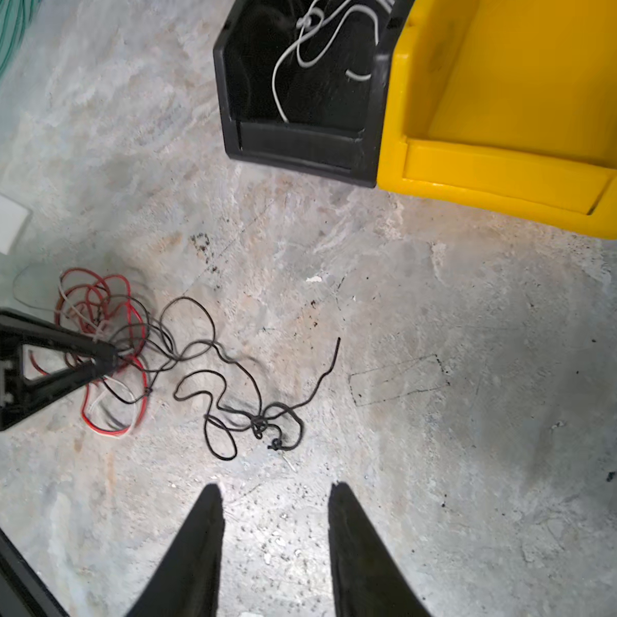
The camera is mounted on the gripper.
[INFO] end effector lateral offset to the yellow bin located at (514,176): Right 12.3 centimetres
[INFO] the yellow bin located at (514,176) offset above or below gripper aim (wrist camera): Up 6.2 centimetres
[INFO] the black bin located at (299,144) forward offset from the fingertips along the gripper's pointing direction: 19.0 centimetres
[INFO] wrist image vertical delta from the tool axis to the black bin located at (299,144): Up 7.2 centimetres
